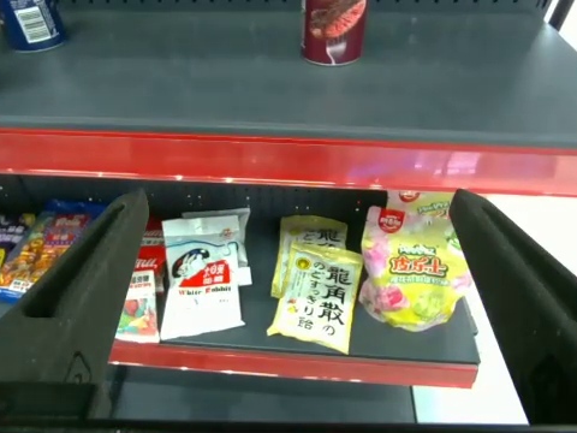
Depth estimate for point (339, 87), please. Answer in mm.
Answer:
About 390 mm.
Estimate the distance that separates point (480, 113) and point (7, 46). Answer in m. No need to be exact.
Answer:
About 0.54 m.
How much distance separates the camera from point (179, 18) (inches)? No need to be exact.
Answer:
About 21 in.
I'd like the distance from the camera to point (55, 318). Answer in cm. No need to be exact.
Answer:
About 8 cm.
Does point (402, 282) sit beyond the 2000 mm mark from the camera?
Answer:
Nope.
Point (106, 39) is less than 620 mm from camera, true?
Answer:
Yep.
